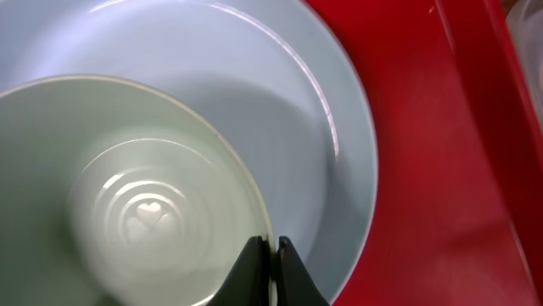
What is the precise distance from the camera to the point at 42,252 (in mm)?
122

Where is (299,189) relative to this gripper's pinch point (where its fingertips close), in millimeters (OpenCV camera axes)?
(14, -17, 34)

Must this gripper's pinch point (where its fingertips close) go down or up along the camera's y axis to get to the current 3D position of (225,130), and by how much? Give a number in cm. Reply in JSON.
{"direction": "up", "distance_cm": 4.4}

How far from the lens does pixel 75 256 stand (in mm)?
129

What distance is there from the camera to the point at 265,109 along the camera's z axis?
12.7 centimetres

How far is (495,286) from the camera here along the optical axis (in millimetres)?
134

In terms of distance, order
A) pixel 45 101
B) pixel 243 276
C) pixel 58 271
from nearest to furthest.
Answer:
1. pixel 243 276
2. pixel 45 101
3. pixel 58 271

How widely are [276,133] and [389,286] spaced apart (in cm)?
9.3

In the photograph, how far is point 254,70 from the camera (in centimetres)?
12.7

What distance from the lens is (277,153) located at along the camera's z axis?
129 mm

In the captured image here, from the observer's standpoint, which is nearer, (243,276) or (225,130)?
(243,276)

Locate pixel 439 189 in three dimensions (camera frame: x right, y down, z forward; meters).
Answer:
(0.081, 0.017, 0.131)

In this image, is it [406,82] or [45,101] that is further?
[406,82]

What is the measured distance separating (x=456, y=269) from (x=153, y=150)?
156 mm

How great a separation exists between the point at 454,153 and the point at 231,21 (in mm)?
122

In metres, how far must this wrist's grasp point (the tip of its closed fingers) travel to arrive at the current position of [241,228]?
0.033

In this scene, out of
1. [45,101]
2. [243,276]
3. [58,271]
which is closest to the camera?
[243,276]

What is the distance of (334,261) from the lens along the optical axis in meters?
0.128

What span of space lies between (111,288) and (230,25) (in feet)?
0.449

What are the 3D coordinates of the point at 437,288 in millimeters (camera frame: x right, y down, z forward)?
(81, 66, 133)

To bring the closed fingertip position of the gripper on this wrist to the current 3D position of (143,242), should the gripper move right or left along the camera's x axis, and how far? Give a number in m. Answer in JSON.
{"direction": "left", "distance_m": 0.060}

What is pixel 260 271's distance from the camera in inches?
2.89

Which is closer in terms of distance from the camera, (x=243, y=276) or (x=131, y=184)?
(x=243, y=276)

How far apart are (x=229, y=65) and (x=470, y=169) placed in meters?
0.125

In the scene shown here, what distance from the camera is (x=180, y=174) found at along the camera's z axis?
0.422ft

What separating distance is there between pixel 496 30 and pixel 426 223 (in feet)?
0.297

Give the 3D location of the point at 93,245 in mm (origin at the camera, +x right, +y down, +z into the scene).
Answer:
(-85, 44, 130)
